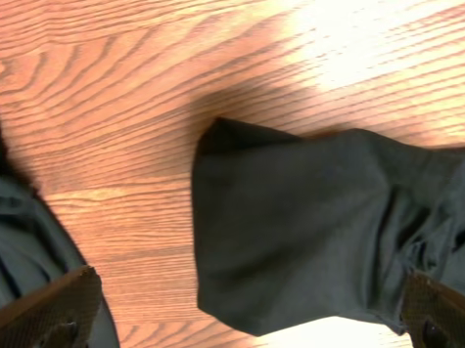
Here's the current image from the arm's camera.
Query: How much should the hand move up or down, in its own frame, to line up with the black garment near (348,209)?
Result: 6.4 centimetres down.
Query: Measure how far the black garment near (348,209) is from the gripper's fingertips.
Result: Approx. 17.3 centimetres.
